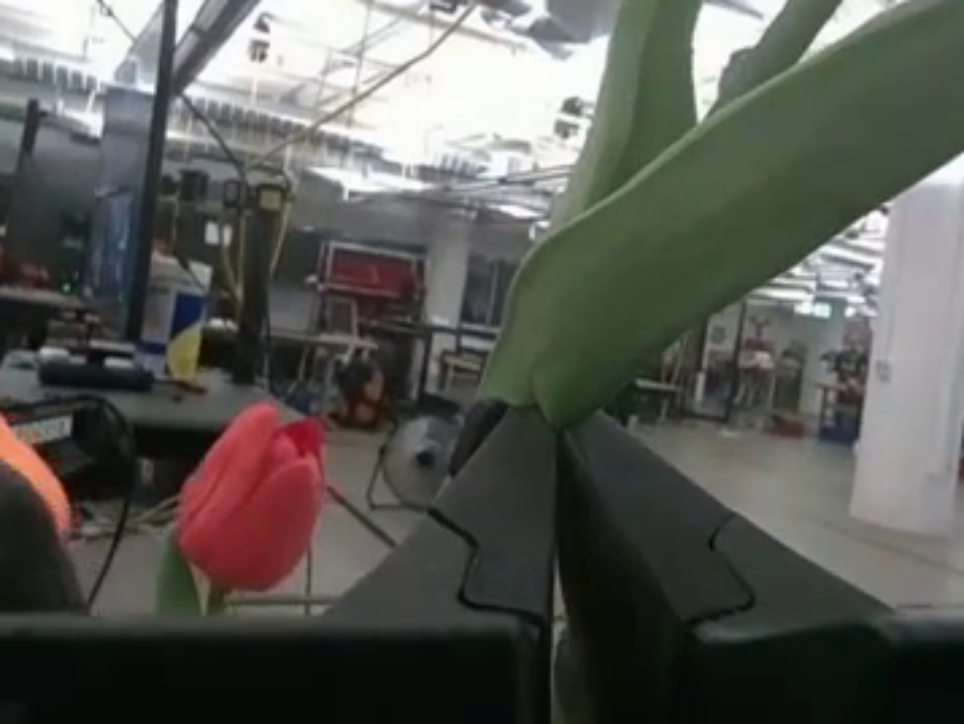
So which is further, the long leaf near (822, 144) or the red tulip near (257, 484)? The red tulip
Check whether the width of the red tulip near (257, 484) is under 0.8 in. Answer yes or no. No
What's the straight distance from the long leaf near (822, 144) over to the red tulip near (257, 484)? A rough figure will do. Approximately 17 cm
